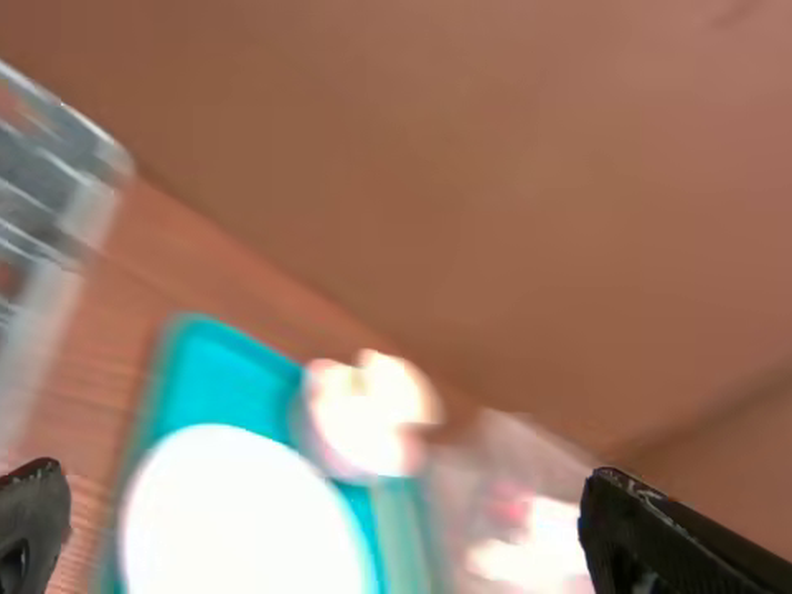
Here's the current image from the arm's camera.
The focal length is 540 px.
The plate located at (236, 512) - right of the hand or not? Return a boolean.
false

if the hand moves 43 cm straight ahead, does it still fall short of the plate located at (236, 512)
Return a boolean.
false

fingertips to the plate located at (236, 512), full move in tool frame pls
6.6 cm left; 24.2 cm down; 21.3 cm forward

